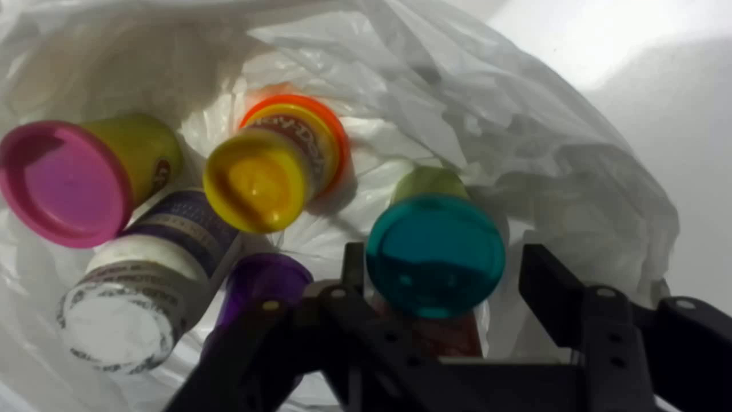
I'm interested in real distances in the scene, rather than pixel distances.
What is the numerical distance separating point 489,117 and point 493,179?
0.039 m

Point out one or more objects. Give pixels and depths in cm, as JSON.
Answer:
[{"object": "plastic bag", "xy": [412, 56], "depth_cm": 13.2}, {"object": "teal-lidded tub", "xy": [434, 257], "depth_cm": 15.0}]

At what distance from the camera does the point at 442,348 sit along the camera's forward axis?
14.7 centimetres

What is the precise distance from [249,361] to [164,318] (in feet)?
0.226

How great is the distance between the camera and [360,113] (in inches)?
7.13

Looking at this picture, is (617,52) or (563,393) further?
(617,52)

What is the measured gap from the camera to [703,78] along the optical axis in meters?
0.170

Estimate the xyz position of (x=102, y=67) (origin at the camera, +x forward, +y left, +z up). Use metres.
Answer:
(0.183, 0.116, 0.061)

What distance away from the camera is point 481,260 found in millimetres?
148

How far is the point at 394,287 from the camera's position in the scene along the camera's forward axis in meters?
0.155

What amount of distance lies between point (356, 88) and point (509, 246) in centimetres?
9.8

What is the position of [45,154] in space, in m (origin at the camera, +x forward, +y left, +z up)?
(0.157, 0.121, 0.020)

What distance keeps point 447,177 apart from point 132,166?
127 mm

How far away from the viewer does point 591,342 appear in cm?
9.3

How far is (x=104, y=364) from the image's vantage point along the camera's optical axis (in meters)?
0.149

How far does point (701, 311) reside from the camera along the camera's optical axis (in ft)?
0.367

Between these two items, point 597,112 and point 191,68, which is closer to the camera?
point 597,112

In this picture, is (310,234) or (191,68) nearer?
(191,68)
